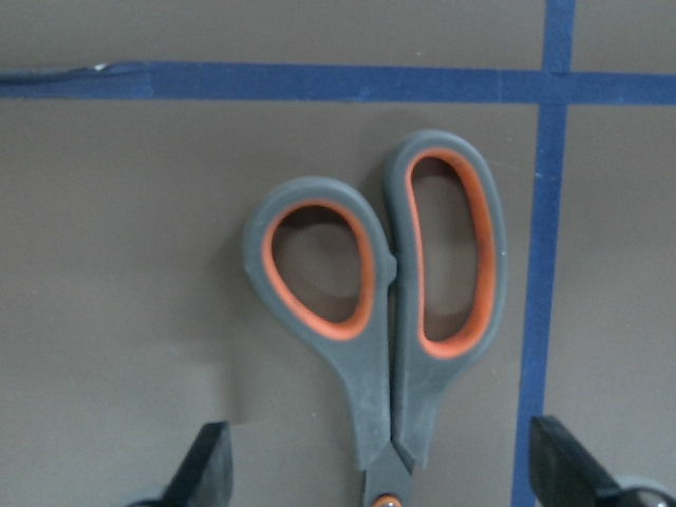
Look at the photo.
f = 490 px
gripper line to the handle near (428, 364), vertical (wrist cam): up by 22mm
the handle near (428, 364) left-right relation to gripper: right
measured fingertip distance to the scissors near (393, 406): 10mm
